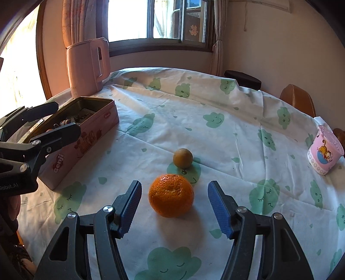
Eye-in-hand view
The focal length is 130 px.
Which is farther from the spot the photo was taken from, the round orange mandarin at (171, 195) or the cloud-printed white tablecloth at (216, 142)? cloud-printed white tablecloth
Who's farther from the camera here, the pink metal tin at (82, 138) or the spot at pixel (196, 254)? pink metal tin at (82, 138)
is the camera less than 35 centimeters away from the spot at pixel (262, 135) yep
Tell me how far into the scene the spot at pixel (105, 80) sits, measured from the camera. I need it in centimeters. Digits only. 41.3
